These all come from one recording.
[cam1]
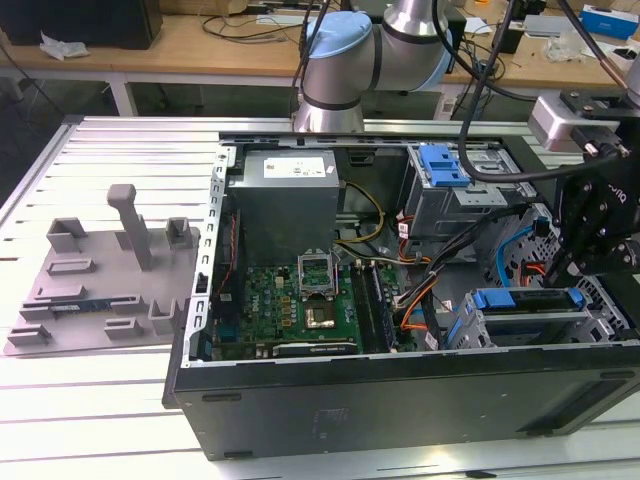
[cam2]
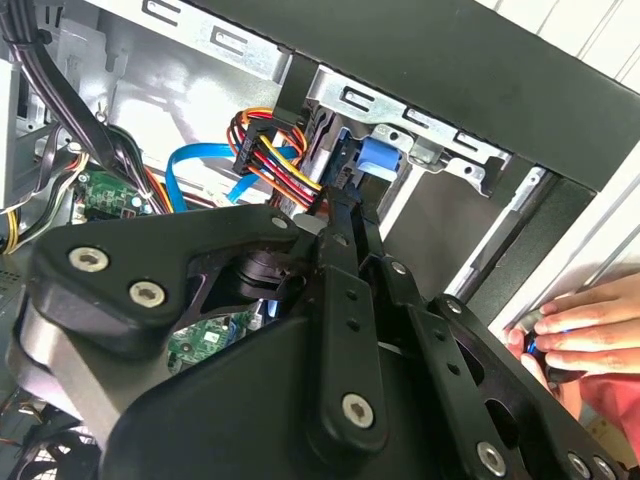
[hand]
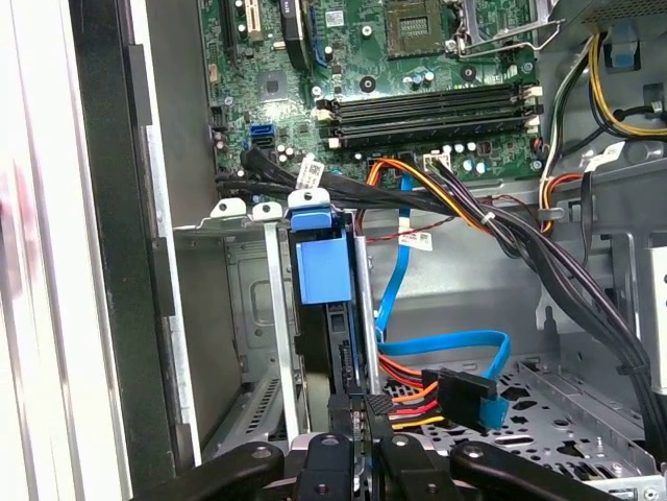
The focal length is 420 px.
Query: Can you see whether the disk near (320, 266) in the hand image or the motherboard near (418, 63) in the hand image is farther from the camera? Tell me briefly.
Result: The motherboard, I'd say.
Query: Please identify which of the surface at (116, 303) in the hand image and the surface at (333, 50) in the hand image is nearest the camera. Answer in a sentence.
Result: The closer one is the surface at (116, 303) in the hand image.
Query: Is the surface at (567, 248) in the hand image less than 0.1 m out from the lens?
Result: No.
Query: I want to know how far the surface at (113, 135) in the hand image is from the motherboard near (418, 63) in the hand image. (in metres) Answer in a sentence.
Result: It comes to 0.233 m.
